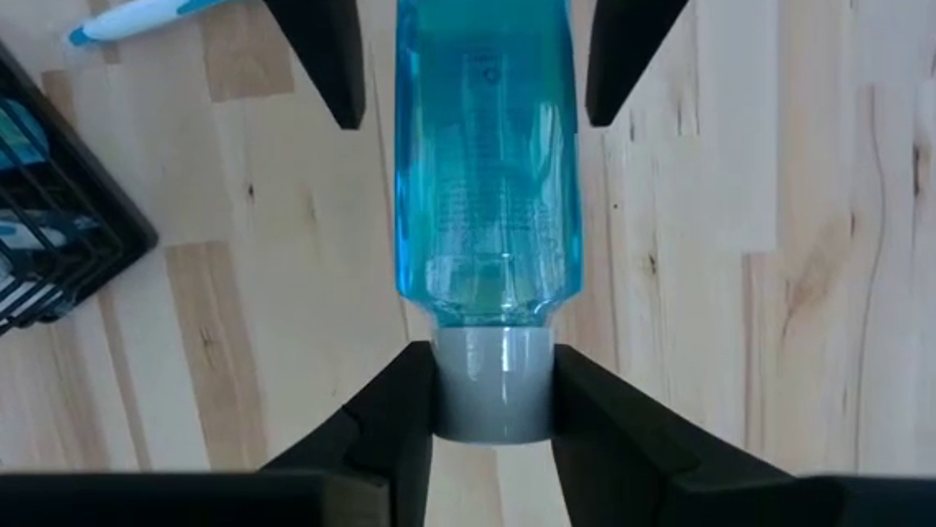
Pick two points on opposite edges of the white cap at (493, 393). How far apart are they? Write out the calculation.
True size ≈ 1.9 cm
Opposite edges: (493, 328), (493, 443)
Apparent size = 443 - 328 = 115 px
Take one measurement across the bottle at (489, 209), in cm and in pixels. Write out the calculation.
True size ≈ 3.4 cm
Opposite edges: (395, 209), (579, 209)
Apparent size = 579 - 395 = 184 px
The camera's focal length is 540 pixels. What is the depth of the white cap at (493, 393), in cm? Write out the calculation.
Distance from the camera = focal length * true size / apparent size = 540 * 1.9 / 115 = 8.9 cm
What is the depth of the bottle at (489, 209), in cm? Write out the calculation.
Distance from the camera = focal length * true size / apparent size = 540 * 3.4 / 184 = 10.0 cm
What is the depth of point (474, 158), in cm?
9.5
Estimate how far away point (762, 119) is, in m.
0.296
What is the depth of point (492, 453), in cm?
33.2
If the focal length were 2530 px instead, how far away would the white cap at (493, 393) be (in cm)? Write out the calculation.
Distance from the camera = focal length * true size / apparent size = 2530 * 1.9 / 115 = 41.8 cm
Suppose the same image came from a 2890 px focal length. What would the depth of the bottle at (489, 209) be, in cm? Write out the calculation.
Distance from the camera = focal length * true size / apparent size = 2890 * 3.4 / 184 = 53.4 cm
